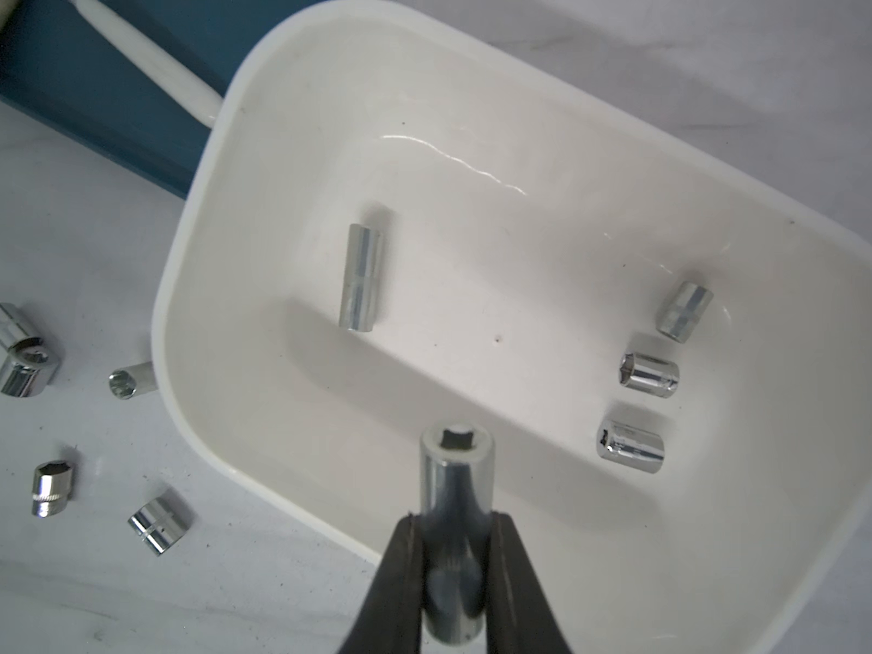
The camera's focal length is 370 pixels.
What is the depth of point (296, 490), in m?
0.141
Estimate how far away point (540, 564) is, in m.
0.193
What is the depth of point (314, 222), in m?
0.190
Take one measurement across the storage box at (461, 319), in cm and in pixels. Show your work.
Actual size ≈ 24.5 cm
Edge pixels: (193, 185), (856, 517)
Apparent size = √((856 - 193)² + (517 - 185)²) = 741 px
